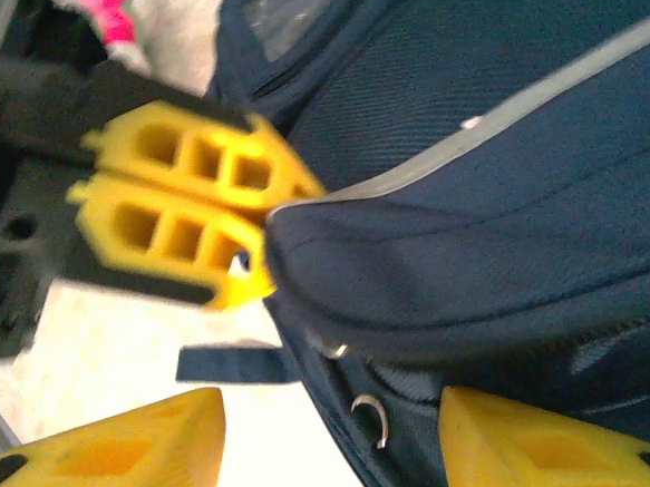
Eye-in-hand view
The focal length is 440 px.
Measured from the camera, the surface at (9, 68) is 4 inches away.
The distance from the surface at (493, 438) to the surface at (211, 346) is 11 inches.
Of the surface at (23, 118) and the surface at (211, 346), the shallower in depth is the surface at (23, 118).
The distance between the lens and the surface at (253, 379) is 11 inches.
